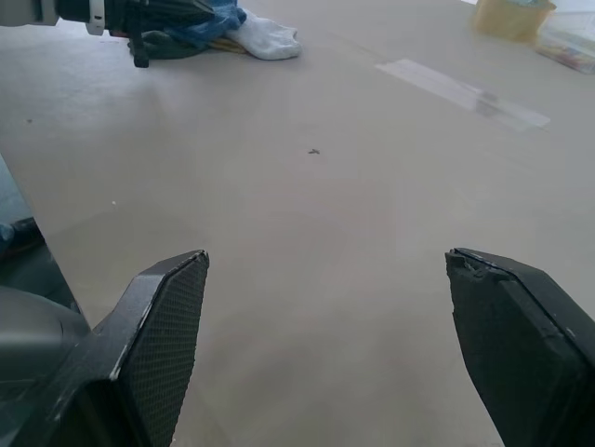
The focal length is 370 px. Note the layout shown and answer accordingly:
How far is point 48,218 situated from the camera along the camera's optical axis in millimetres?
204

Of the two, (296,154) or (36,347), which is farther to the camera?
(36,347)

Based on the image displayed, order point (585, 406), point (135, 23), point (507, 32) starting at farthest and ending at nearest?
point (507, 32) → point (135, 23) → point (585, 406)

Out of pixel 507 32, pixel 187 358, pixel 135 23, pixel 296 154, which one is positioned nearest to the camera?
pixel 187 358

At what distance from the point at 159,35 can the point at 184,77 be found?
0.062 meters

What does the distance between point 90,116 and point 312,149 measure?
178 millimetres

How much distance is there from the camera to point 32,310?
1.246 ft

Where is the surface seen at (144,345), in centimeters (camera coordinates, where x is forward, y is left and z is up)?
(6.1, 2.5, -2.1)

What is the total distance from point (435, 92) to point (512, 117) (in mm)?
76

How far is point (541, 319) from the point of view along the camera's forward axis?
0.207 feet

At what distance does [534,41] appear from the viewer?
525 mm

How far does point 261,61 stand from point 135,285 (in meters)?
0.367

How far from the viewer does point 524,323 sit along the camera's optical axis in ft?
0.212

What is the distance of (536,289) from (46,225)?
226mm

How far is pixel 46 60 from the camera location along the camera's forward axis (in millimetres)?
357

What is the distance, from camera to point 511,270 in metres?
0.075

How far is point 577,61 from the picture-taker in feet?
1.572

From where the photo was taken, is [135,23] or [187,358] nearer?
[187,358]

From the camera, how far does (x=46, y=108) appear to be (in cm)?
29.0

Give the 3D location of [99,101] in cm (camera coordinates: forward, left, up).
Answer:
(30.4, 16.3, 10.2)

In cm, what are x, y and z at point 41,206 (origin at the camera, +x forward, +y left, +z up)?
(21.1, 14.7, 1.0)

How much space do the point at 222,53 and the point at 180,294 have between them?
14.99 inches

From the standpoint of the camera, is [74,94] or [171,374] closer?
[171,374]
